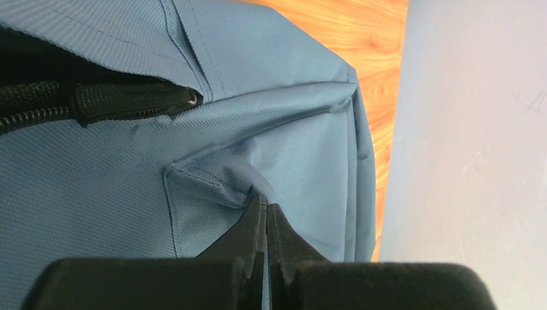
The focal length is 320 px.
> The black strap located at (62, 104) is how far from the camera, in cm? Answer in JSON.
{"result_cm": 11.4}
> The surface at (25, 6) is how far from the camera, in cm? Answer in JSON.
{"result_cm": 10.4}
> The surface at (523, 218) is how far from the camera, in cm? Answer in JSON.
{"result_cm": 55.2}
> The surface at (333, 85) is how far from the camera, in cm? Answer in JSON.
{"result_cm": 26.5}
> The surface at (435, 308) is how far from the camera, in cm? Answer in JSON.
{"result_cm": 3.1}
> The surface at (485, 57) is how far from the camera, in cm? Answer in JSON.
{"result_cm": 53.1}
